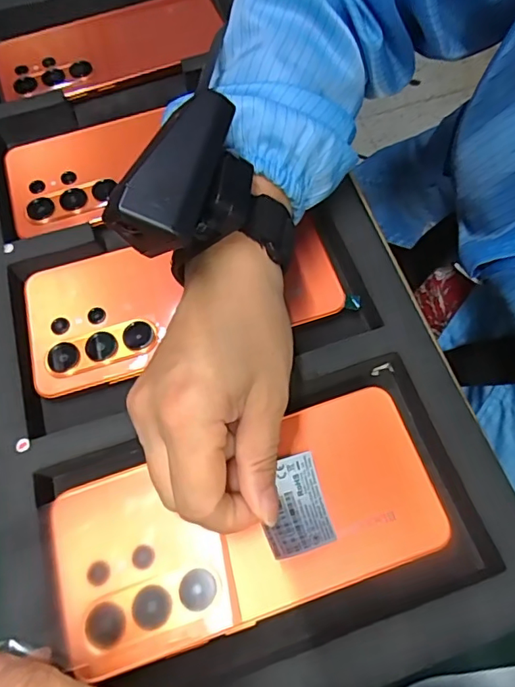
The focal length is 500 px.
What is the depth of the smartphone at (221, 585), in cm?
22.7
